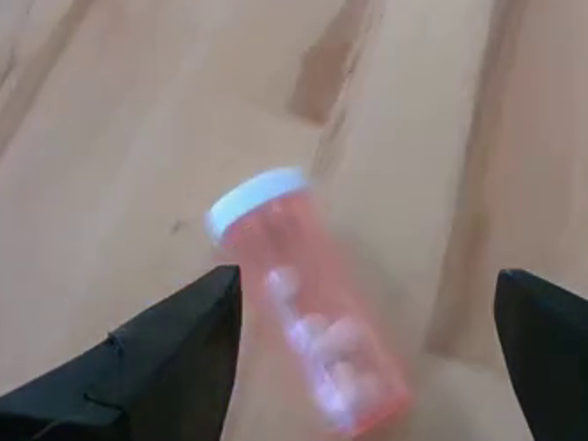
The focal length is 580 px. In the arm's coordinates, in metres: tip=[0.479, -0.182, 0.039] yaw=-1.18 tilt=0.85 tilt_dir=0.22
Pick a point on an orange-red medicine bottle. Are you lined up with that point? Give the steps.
Orange-red medicine bottle: at (316, 323)
Spot straight below the gripper: (339, 345)
Offset right in the image ≈ -0.005 m
Offset up in the image ≈ 0.005 m
Image right, in the arm's axes = (cos(yaw), sin(yaw)) = (cos(-1.18), sin(-1.18)) = (0.381, -0.925)
Image up, in the arm's axes = (-sin(yaw), cos(yaw)) = (0.925, 0.381)
Move = offset right · image right + offset up · image up = -0.005 · (0.381, -0.925) + 0.005 · (0.925, 0.381) = (0.003, 0.007) m
New position = tip + move = (0.479, -0.182) + (0.003, 0.007) = (0.482, -0.175) m
Distance to move = √(0.003² + 0.007²) = 0.008 m
Lined up (within 0.02 m)? 0.008 < 0.02, so yes
